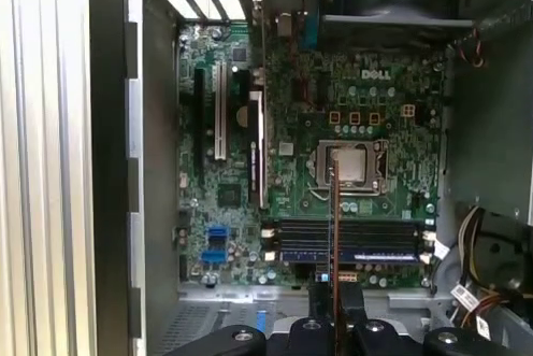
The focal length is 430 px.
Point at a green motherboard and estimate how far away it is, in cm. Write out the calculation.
Location: (365, 108)
Opposite edges: (179, 153), (437, 157)
Apparent size = √((437 - 179)² + (157 - 153)²) = 258 px
Actual size ≈ 24.1 cm
Depth = focal length · actual size / apparent size = 430 · 24.1 / 258 = 40.2 cm
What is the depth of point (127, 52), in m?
0.237
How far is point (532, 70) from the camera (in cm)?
26.0
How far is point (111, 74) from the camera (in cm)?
23.5
